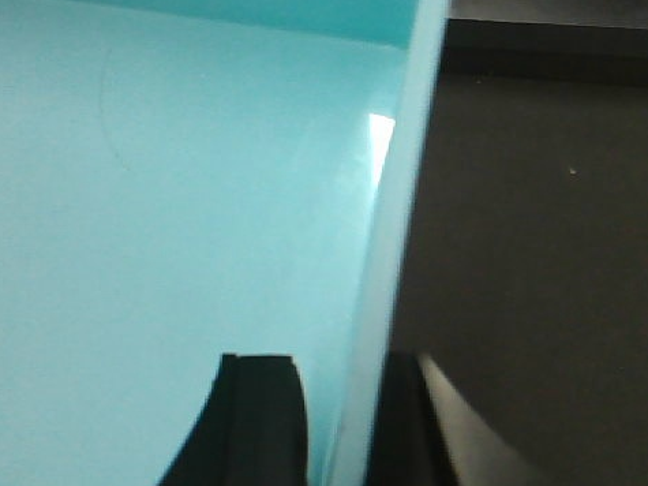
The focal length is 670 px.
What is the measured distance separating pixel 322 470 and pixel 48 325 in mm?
126

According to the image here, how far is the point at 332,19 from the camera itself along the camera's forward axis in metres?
0.217

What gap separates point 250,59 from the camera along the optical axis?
0.220 meters

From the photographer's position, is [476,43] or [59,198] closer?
[59,198]

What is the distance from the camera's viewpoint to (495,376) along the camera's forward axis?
21.97 inches

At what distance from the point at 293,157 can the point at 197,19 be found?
0.063 metres

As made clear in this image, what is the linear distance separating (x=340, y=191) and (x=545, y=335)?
43.3 centimetres

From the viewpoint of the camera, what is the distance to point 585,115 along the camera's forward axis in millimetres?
791

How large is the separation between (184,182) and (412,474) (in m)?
0.140

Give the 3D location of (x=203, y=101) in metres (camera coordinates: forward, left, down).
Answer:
(0.213, 0.038, -0.045)

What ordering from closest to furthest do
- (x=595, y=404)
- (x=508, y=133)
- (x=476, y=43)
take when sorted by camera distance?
(x=595, y=404) → (x=508, y=133) → (x=476, y=43)

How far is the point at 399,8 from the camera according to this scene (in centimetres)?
20.7

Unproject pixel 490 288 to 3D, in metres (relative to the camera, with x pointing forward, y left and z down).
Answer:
(0.622, -0.153, 0.042)

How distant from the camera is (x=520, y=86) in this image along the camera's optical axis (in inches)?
32.89

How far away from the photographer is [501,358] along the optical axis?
1.867ft

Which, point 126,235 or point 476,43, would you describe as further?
point 476,43

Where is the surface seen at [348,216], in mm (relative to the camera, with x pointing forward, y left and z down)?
(198, -7, -8)

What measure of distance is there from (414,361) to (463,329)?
1.640 ft

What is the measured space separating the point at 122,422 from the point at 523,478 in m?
0.123

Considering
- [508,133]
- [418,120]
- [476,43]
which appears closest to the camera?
[418,120]

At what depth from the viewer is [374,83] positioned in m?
0.217

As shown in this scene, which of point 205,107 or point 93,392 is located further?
point 205,107

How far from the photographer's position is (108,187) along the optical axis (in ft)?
0.670
